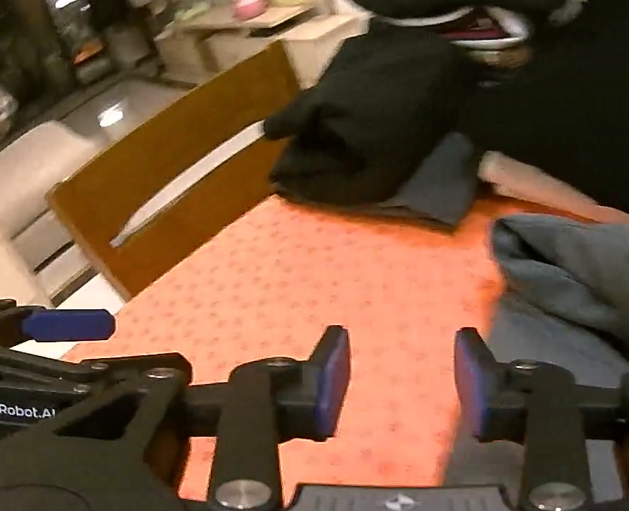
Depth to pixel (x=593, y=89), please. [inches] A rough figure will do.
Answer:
15 in.
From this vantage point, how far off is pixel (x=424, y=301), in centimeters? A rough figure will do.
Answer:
45 cm.
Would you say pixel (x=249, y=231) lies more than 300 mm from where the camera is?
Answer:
Yes.
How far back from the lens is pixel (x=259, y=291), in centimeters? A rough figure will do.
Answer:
53 cm.
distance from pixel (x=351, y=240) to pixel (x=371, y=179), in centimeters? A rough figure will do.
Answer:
7 cm.
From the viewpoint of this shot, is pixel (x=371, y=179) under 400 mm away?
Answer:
No.
